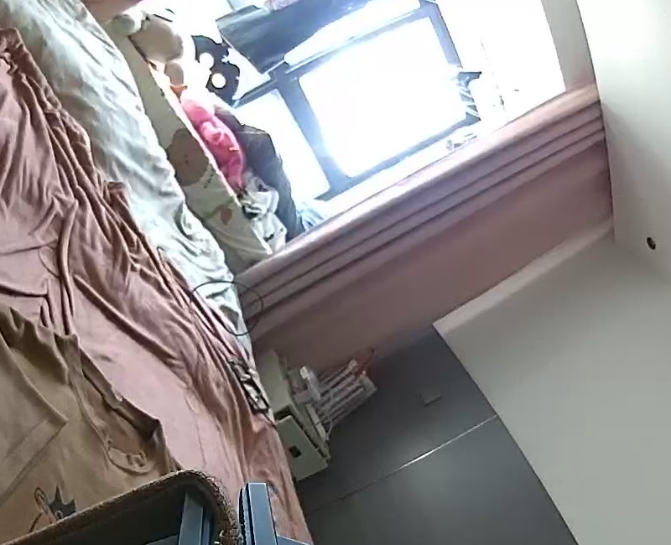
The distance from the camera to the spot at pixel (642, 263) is 245.5 centimeters.
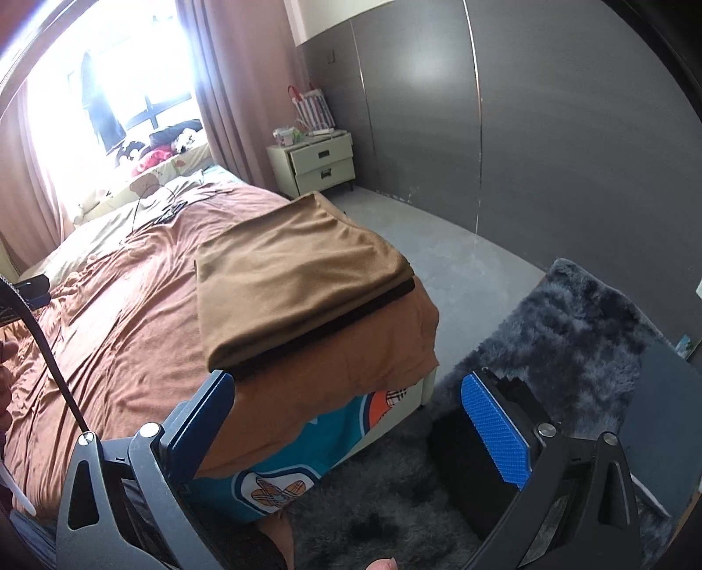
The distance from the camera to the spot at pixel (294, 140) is 171.7 centimeters.
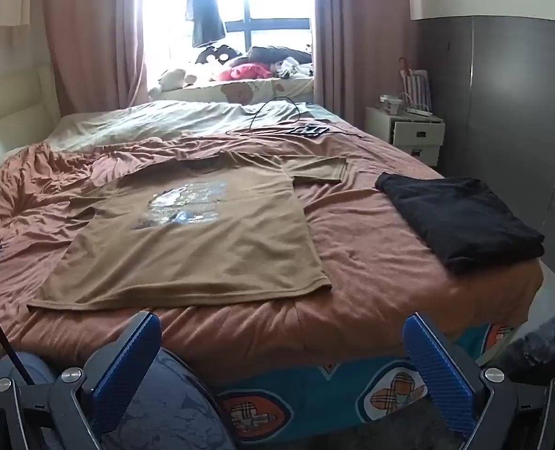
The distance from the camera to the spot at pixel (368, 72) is 175.5 centimeters.
